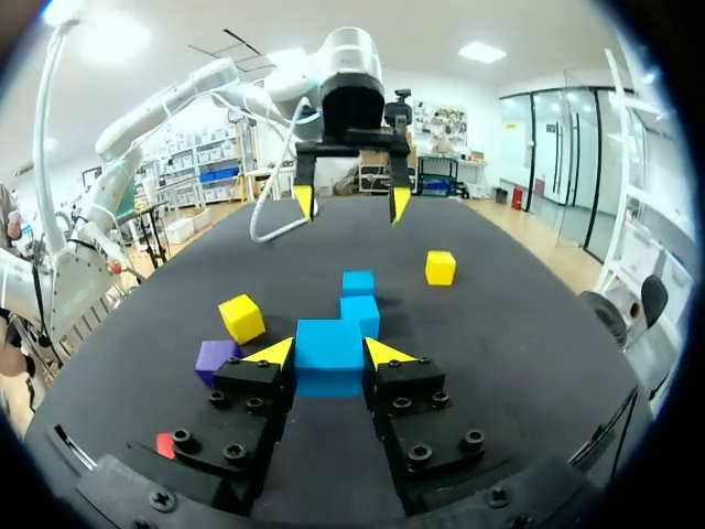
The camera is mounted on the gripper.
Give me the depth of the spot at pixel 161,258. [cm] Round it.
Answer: Looks like 119 centimetres.
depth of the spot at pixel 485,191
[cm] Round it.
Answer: It's roughly 397 centimetres from the lens.
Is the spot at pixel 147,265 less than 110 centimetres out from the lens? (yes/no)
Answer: No.
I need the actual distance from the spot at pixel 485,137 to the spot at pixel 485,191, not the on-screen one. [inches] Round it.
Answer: Roughly 46 inches in a straight line.
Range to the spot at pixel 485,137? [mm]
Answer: It's roughly 3614 millimetres from the lens.
